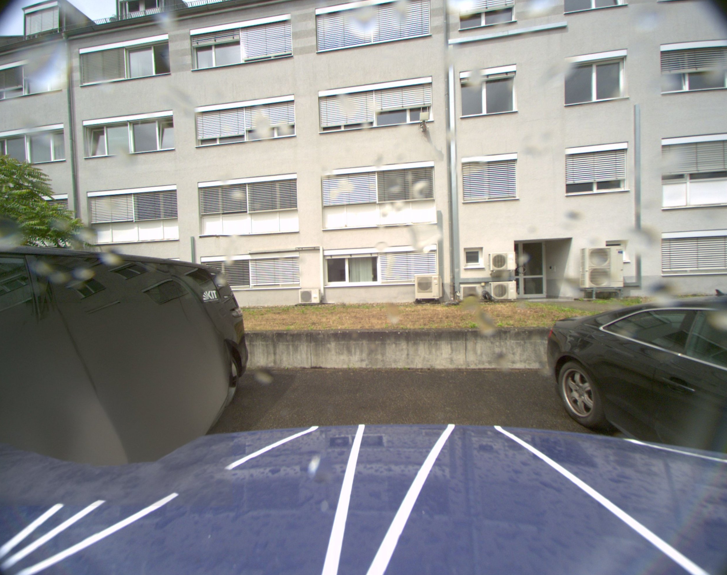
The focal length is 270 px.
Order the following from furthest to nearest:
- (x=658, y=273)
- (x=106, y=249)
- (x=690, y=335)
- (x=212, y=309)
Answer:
1. (x=106, y=249)
2. (x=658, y=273)
3. (x=212, y=309)
4. (x=690, y=335)

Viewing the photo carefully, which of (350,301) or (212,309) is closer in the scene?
(212,309)

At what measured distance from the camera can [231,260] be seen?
10.7 meters

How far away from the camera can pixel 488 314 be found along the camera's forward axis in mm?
7307

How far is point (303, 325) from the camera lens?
649cm

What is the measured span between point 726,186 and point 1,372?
16053 millimetres

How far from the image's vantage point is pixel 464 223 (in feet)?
31.5

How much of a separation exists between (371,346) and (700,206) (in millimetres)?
12299

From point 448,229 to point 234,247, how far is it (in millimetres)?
8355

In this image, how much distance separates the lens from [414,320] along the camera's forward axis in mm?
6583

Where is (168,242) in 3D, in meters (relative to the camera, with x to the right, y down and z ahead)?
(-8.24, -1.87, 11.17)

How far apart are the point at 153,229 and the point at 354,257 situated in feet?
29.1

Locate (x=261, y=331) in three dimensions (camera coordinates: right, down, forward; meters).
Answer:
(-2.29, 0.98, 5.90)

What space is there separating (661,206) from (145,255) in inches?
757

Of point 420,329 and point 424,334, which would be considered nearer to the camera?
point 424,334

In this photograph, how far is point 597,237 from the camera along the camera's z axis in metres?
9.07

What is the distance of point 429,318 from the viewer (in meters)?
6.80

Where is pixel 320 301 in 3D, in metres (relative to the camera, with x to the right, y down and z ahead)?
(-1.65, 0.54, 10.05)

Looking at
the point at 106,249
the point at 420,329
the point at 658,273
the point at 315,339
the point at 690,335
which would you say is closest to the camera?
the point at 690,335

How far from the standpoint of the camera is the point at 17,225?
304 inches

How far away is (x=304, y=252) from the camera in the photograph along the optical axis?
10.3 meters

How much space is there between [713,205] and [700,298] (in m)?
3.05

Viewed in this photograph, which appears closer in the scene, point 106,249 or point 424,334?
point 424,334
